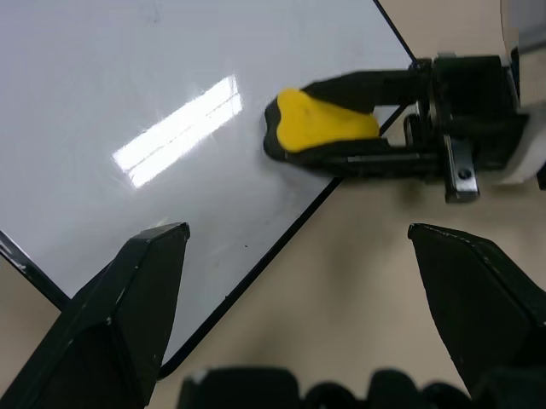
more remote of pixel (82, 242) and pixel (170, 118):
Pixel (170, 118).
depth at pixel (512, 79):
15.1 cm.
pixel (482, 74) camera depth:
15.6 cm.
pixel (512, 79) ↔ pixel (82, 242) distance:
19.9 cm.
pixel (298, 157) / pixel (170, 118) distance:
6.3 cm.
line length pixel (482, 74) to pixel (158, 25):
15.8 cm.
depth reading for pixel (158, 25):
16.3 cm.
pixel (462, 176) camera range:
14.9 cm.
